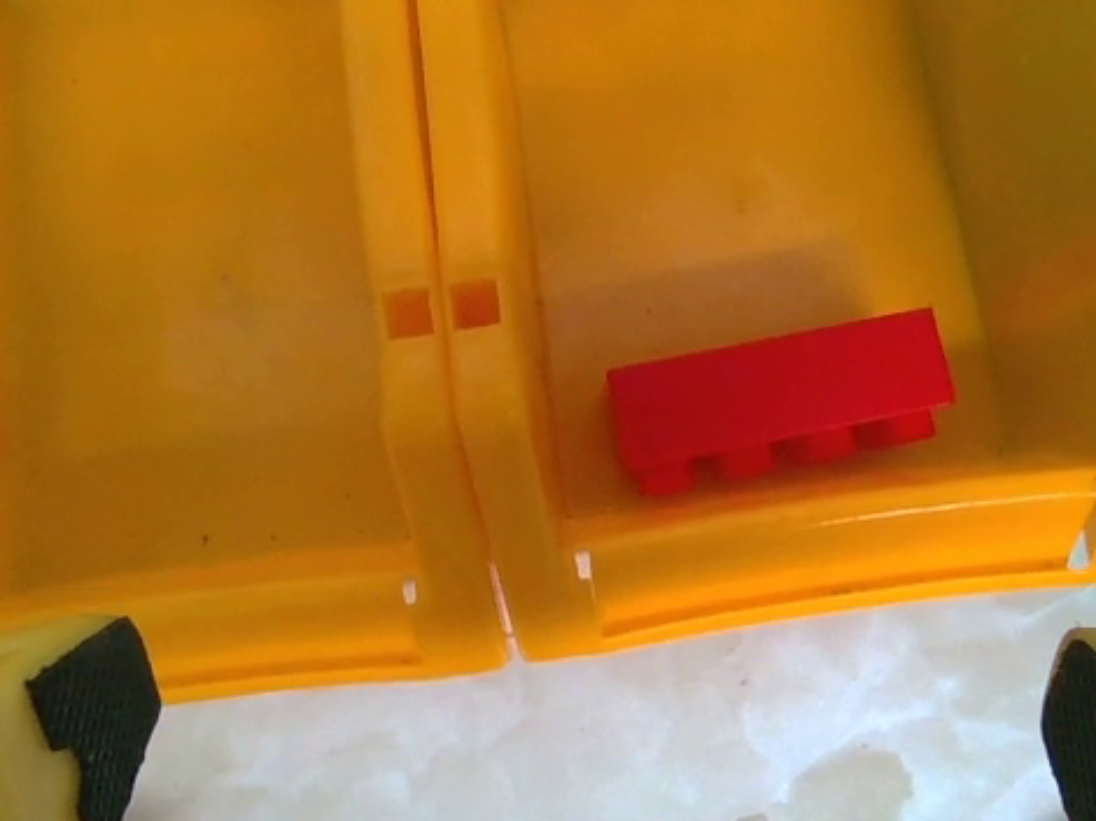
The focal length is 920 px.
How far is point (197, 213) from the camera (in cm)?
21.5
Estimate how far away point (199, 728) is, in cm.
19.4
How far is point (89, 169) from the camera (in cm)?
21.8
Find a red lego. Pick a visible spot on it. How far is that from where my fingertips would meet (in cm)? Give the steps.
Where the fingertips would meet: pixel (594, 669), depth ≈ 9.4 cm
Red lego: pixel (782, 400), depth ≈ 17.2 cm
Ahead = object depth − fingertip depth = 17.2 − 9.4 = 7.8 cm
Right of the fingertips ≈ 3.6 cm
Down from the fingertips ≈ -2.2 cm
Straight-line distance = √(ahead² + right² + down²) = √(7.8² + 3.6² + (-2.2)²) = 8.9 cm
